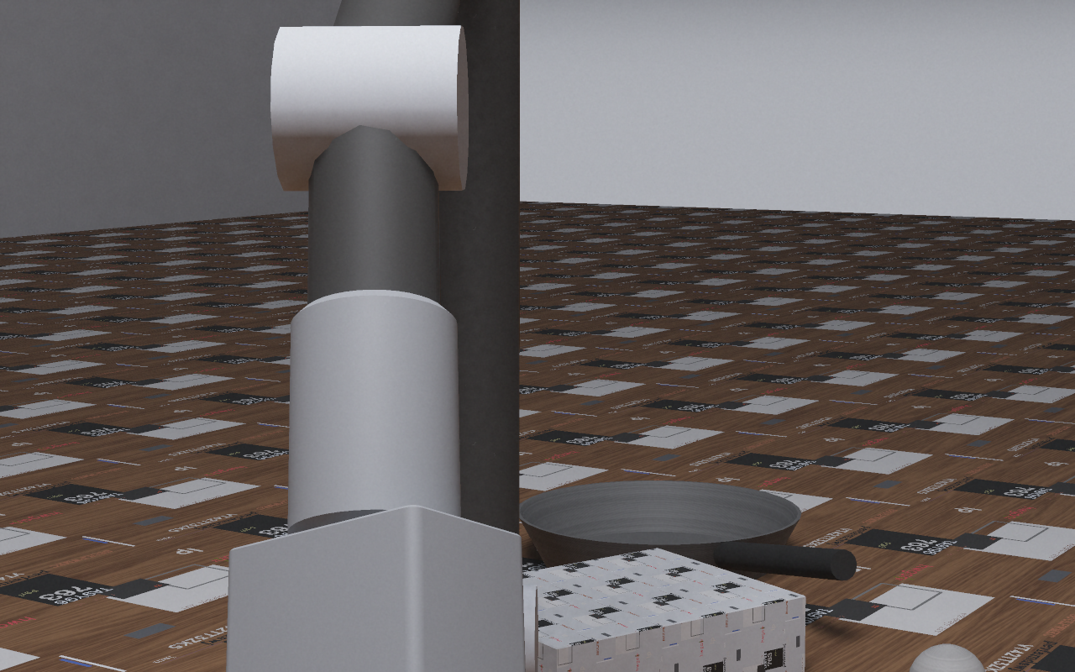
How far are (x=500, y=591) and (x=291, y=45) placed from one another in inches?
7.02

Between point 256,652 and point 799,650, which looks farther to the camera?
point 799,650

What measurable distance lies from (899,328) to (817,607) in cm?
171.1

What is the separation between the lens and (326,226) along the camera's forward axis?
551 mm

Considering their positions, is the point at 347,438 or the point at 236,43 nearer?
the point at 347,438

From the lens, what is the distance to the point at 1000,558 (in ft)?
5.18

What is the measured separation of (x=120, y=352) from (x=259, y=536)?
4.110 feet

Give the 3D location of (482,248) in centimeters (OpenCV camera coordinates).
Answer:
(-2.6, -4.1, 86.6)

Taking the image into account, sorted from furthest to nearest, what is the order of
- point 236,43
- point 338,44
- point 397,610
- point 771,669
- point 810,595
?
point 236,43, point 810,595, point 771,669, point 338,44, point 397,610

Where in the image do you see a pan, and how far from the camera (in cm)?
[678,523], 166.3 cm

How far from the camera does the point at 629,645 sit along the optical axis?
1166 millimetres

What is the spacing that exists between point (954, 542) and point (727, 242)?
10.505 ft

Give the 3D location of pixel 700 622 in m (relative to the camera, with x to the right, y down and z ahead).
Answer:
(0.105, 0.185, 1.197)

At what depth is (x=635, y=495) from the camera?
167.5cm

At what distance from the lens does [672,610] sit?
121.4 centimetres

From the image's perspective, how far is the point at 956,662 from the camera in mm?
1151

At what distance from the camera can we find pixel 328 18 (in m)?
6.16

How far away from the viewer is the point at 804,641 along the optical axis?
1251 millimetres
